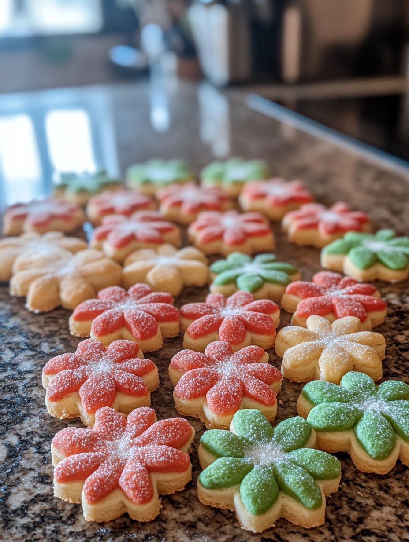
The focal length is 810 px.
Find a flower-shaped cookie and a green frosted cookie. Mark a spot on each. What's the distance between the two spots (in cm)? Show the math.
Flower-shaped cookie: pixel (121, 464), depth ≈ 35.7 cm
Green frosted cookie: pixel (266, 470), depth ≈ 35.3 cm
Gap in the image plane ≈ 6.3 cm
Depth gap = 35.7 - 35.3 = 0.4 cm
Total distance = √(gap in the image plane² + depth gap²) = √(6.3² + 0.4²) = 6.3 cm
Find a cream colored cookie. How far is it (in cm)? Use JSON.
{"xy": [62, 277], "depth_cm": 50.2}
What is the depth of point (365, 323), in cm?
45.7
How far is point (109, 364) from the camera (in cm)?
41.4
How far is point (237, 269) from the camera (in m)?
0.509
